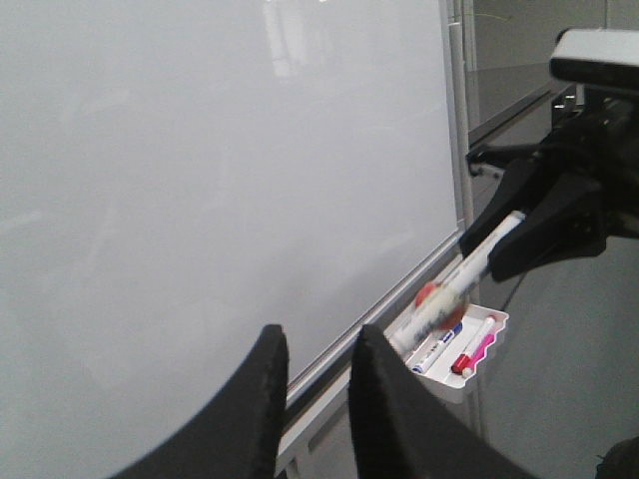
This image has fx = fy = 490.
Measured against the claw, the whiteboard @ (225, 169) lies left.
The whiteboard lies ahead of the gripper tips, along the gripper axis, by 28.0 centimeters.
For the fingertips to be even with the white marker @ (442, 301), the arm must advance 13.3 centimeters.
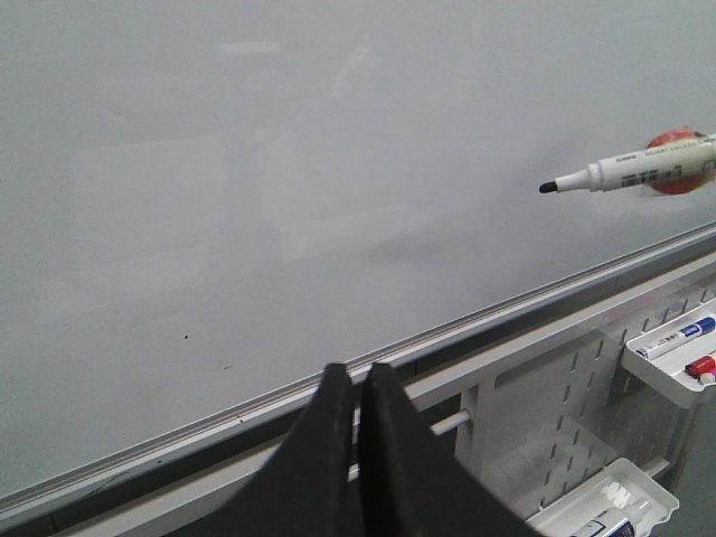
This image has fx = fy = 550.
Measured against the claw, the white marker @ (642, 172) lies right.
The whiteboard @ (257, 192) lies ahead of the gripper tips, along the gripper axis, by 18.1 centimeters.
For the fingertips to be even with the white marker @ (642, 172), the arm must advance 15.6 centimeters.
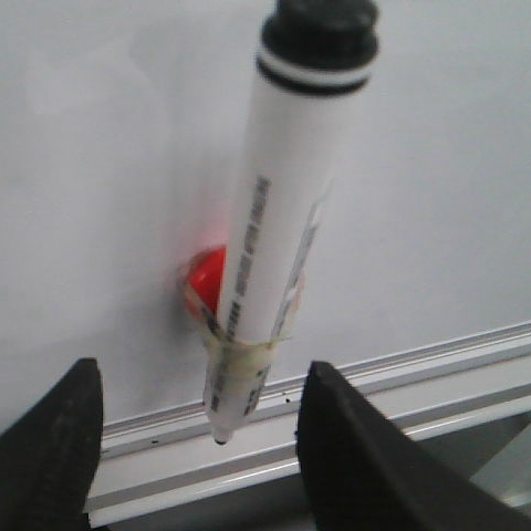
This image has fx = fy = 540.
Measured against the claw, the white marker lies right.
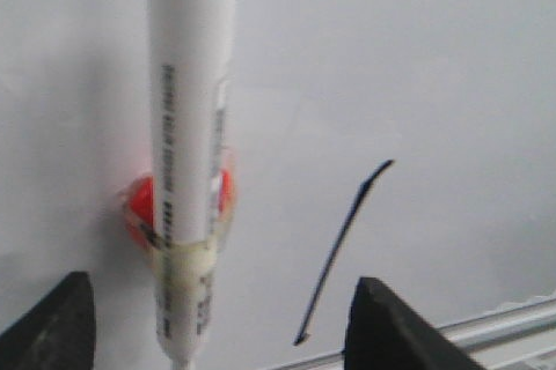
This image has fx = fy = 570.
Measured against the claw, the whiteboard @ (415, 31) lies right.
